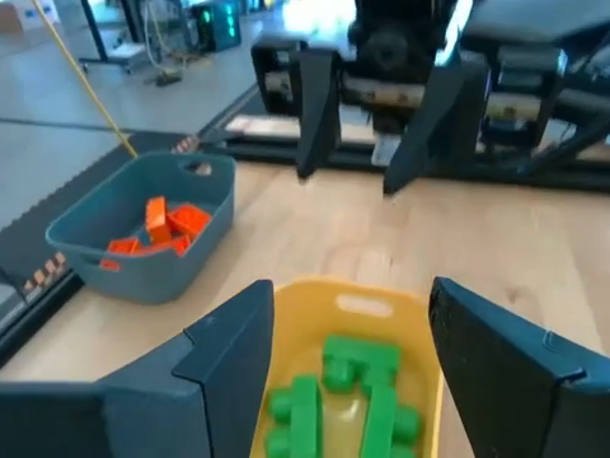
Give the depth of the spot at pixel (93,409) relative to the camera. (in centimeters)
4 cm
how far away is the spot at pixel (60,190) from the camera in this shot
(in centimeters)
229 cm
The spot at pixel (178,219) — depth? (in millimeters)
520 mm
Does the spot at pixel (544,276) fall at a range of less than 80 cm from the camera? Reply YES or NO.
YES
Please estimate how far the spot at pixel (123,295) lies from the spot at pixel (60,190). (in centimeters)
220 cm
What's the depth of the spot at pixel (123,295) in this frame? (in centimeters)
44 cm
